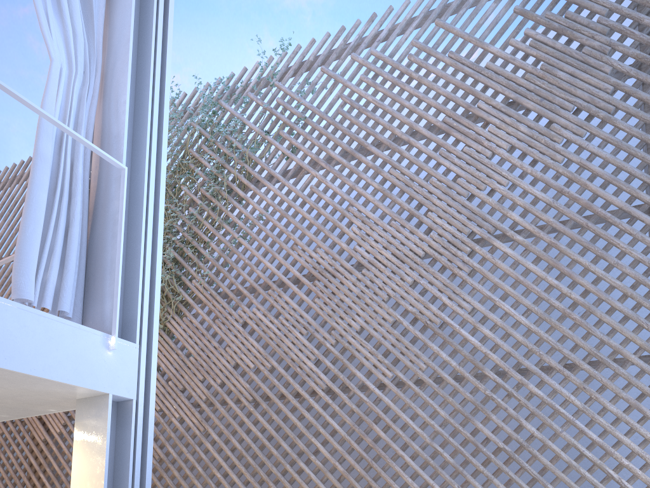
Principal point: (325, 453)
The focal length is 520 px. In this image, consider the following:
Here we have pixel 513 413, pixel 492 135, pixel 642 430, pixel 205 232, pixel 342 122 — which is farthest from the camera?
pixel 205 232

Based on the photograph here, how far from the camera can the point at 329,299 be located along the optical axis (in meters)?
3.24

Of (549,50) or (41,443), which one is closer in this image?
(549,50)

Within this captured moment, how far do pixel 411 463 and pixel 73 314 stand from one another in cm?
189

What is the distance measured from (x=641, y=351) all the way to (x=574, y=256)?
0.59 metres

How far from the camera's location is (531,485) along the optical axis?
2.68 metres

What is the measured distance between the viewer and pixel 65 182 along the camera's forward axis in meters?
1.47

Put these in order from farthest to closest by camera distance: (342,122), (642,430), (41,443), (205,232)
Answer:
1. (41,443)
2. (205,232)
3. (342,122)
4. (642,430)

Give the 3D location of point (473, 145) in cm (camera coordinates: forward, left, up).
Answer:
(295, -84, 174)

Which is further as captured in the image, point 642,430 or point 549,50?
point 549,50

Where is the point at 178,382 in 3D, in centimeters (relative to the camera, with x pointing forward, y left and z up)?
(367, 103, 51)

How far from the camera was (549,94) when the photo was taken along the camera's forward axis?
2.80m

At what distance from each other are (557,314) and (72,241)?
10.7ft

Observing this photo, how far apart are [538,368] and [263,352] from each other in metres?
1.67

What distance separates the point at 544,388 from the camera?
3.70 metres

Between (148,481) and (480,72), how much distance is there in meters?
3.04

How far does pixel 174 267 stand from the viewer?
380cm

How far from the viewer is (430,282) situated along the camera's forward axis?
2.98 metres

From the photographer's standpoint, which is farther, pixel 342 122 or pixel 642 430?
pixel 342 122

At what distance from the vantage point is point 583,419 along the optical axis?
3.55 metres

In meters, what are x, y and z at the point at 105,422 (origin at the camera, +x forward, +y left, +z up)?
(1.43, 0.60, 0.09)

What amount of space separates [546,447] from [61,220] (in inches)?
91.0

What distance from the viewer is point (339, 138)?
3.41 metres
